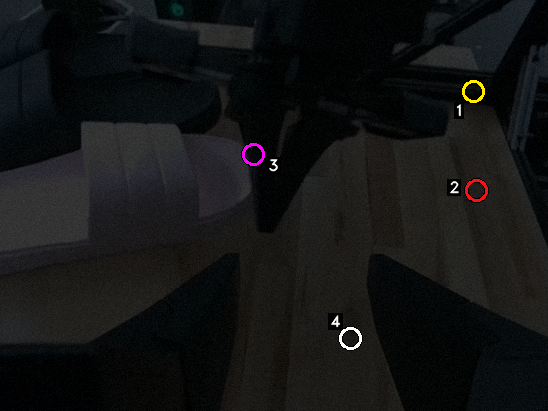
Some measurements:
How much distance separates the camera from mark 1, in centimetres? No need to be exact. 63 centimeters.
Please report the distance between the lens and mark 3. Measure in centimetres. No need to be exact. 20 centimeters.
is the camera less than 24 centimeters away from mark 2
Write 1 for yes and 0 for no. 0
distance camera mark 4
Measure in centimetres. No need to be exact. 39 centimeters.
